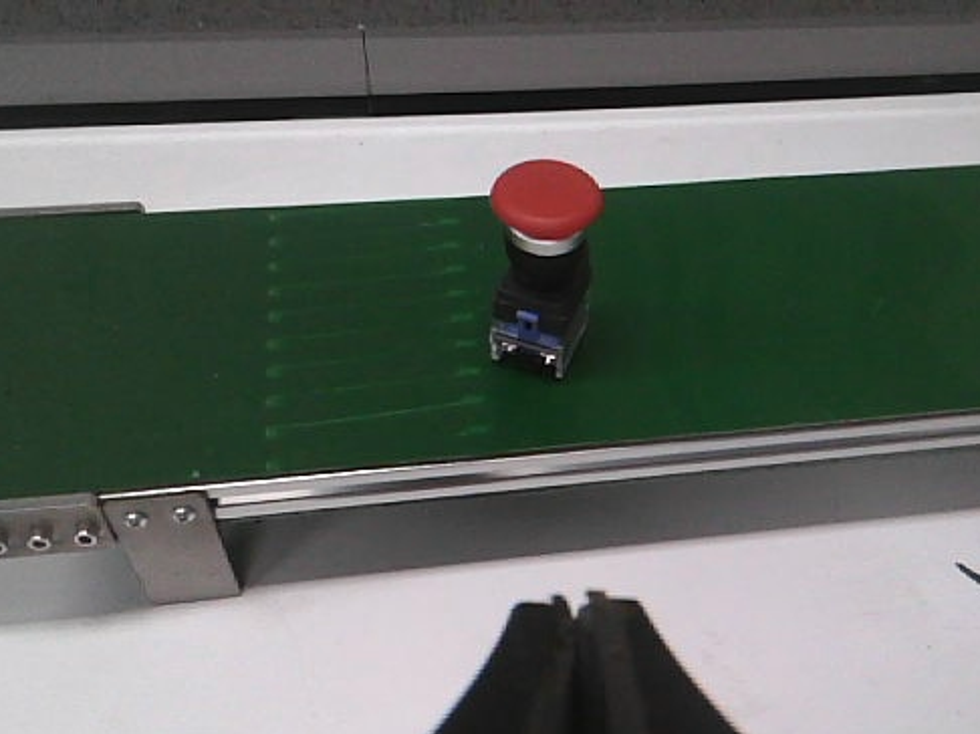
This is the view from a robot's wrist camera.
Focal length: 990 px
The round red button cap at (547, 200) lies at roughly three hundred thirty-six millimetres from the camera.
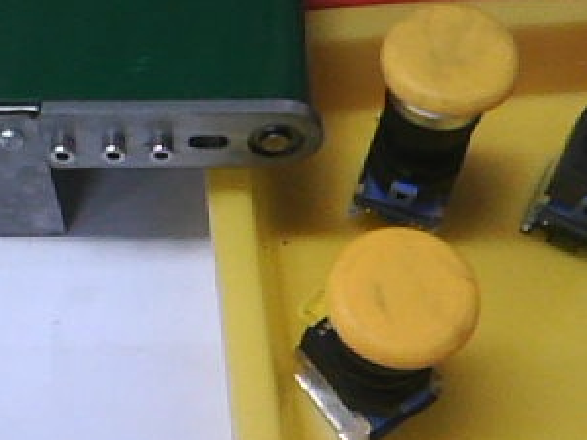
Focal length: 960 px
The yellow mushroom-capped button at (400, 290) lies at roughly two hundred thirty-seven millimetres from the camera.
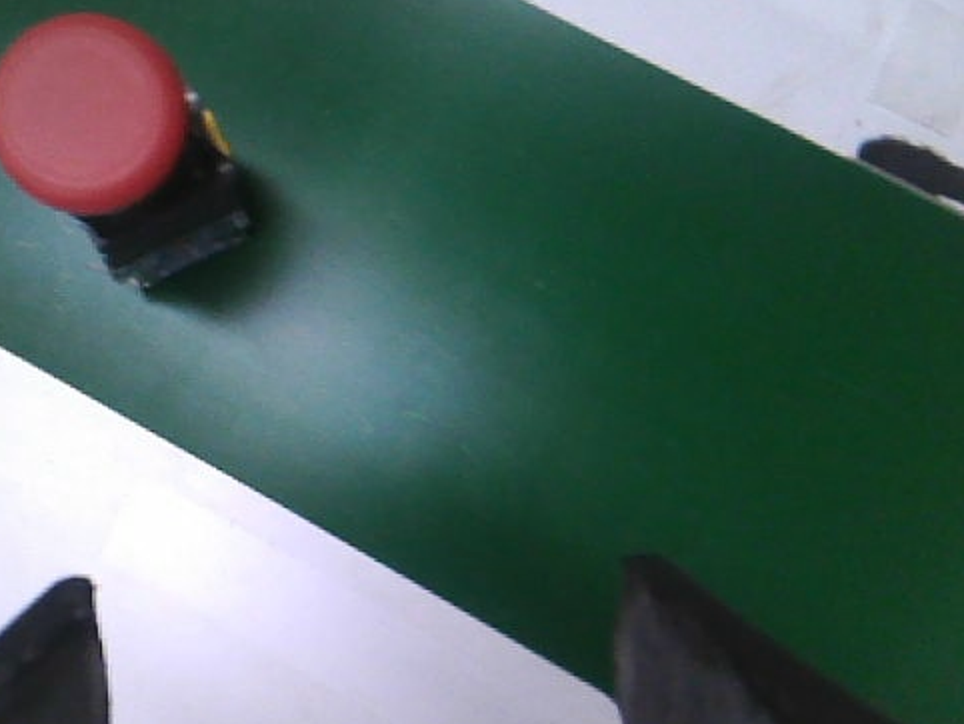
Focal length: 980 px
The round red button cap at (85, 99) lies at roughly one hundred seventy-three millimetres from the camera.
